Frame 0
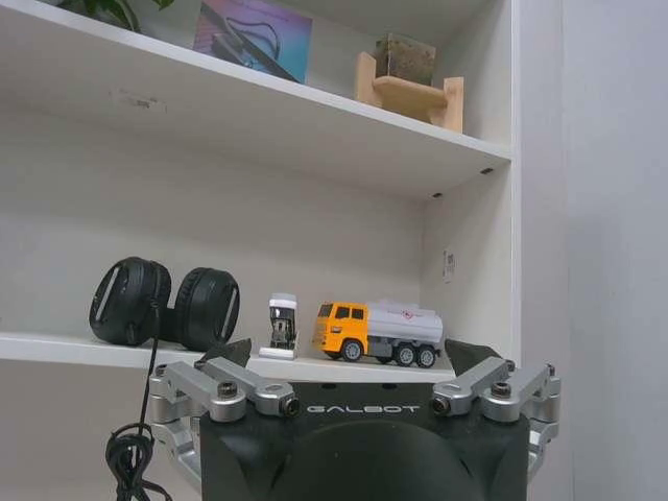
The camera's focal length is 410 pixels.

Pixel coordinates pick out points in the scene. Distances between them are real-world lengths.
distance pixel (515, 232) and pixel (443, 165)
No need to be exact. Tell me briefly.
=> Roughly 15 cm in a straight line.
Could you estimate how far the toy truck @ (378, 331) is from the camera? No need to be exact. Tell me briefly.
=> The camera is 61 cm from the toy truck @ (378, 331).
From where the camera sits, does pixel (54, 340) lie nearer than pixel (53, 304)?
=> yes
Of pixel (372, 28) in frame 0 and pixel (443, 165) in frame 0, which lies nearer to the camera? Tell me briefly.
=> Pixel (443, 165) in frame 0 is closest.
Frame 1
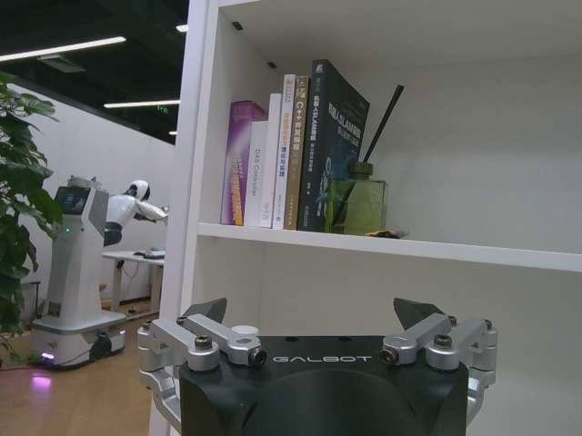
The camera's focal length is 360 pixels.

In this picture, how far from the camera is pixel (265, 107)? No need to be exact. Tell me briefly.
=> Pixel (265, 107) sits about 69 cm away.
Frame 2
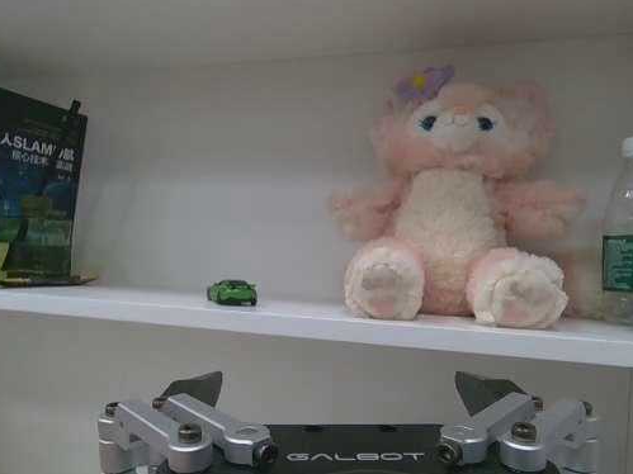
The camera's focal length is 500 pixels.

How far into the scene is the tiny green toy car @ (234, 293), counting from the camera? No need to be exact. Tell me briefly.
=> Maybe 48 cm.
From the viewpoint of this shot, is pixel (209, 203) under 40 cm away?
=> no
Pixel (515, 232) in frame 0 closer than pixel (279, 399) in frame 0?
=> no
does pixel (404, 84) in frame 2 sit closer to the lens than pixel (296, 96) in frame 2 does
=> yes
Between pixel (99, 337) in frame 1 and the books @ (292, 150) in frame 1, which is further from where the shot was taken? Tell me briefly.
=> Pixel (99, 337) in frame 1 is further.
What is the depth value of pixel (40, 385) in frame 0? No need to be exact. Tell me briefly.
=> Roughly 56 cm.
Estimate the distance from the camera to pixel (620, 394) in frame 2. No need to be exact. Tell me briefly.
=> The depth is 56 cm.
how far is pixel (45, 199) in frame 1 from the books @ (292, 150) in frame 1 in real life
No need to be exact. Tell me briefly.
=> 213 cm
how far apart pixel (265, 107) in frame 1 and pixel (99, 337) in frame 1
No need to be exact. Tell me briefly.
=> About 252 cm, straight-line.
